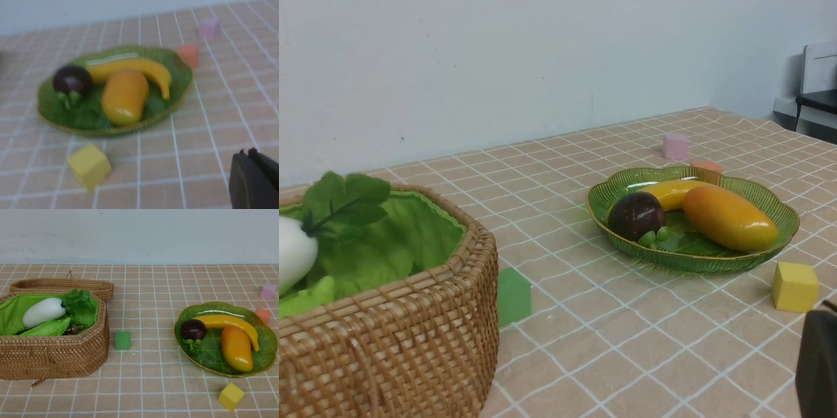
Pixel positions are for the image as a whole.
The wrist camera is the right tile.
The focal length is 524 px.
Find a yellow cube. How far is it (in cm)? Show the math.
Position in the image: (794, 286)
Opposite edges: (792, 311), (799, 263)
Size in the image = √((799 - 792)² + (311 - 263)²) = 49 px
Actual size ≈ 5.0 cm
Depth = focal length · actual size / size in the image = 524 · 5.0 / 49 = 53.5 cm
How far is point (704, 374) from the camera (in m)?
0.433
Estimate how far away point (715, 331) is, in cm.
48.6
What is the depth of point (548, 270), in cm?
55.9
